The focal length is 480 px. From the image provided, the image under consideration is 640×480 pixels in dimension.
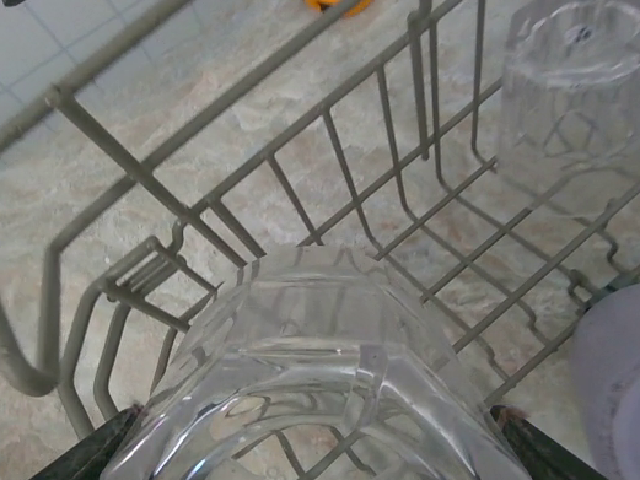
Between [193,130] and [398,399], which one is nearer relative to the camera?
[398,399]

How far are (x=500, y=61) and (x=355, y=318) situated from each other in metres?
0.351

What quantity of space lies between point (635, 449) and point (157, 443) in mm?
126

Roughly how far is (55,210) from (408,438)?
43.6 centimetres

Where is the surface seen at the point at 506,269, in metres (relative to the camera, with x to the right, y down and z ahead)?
(0.120, 0.019, 0.311)

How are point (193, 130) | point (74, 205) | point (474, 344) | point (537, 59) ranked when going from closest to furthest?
1. point (193, 130)
2. point (537, 59)
3. point (474, 344)
4. point (74, 205)

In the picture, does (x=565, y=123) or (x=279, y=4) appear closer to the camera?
(x=565, y=123)

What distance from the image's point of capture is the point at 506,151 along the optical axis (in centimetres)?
27.1

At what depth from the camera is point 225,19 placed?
48.7 cm

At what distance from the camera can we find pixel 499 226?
324 mm

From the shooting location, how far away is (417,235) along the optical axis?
337mm

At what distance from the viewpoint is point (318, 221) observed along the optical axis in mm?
359

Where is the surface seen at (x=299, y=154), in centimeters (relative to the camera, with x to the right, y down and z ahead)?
(-1.7, -6.9, 39.2)

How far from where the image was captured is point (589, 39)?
21.6 cm

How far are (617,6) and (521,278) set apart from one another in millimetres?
155

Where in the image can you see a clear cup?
[301,393]

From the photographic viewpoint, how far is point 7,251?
422mm

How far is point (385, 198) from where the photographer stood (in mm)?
356
